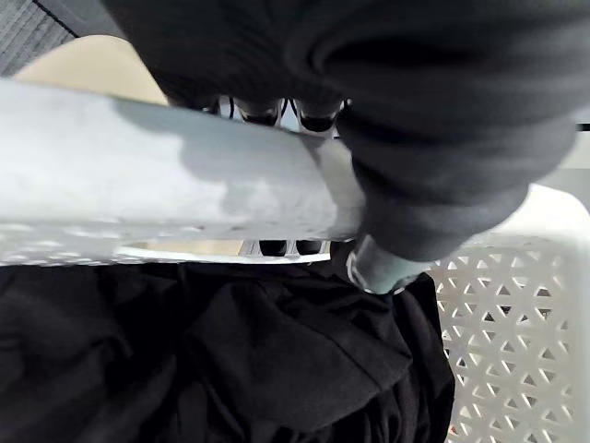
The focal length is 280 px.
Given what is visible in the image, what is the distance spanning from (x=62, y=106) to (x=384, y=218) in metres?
0.07

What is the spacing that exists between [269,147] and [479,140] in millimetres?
46

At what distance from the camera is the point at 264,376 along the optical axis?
133mm

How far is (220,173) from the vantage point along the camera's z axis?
65mm

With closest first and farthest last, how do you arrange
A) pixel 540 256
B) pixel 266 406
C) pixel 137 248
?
pixel 137 248 → pixel 266 406 → pixel 540 256

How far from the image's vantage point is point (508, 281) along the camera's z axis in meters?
0.17

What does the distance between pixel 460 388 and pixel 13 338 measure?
0.850ft

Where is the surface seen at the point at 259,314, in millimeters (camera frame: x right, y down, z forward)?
(-22, 43, 145)

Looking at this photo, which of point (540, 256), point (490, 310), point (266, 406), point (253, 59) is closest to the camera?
point (253, 59)

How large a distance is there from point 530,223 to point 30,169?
17.1 cm

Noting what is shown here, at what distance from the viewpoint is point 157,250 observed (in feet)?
0.37

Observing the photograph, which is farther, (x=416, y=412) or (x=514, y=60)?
(x=416, y=412)

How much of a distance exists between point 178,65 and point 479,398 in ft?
0.78

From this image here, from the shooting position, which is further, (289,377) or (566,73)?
(289,377)

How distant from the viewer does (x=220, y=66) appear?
6.2cm

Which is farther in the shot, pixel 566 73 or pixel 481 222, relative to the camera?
pixel 481 222

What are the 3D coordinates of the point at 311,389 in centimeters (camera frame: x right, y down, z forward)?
(0.4, 7.3, 13.0)

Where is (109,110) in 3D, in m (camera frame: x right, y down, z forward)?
(-0.038, -0.024, 0.056)

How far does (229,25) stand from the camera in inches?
1.90

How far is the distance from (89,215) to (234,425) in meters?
0.12

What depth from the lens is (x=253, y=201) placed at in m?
0.07

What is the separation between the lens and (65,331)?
143 mm

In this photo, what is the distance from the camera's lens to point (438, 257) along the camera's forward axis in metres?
0.08
